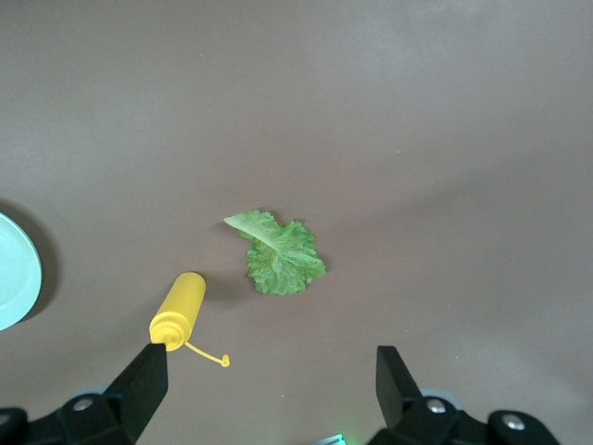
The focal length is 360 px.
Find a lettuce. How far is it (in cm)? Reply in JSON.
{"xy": [279, 254], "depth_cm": 53.3}
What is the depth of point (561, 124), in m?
0.56
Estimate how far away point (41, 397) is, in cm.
56.7
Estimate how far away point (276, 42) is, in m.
0.48
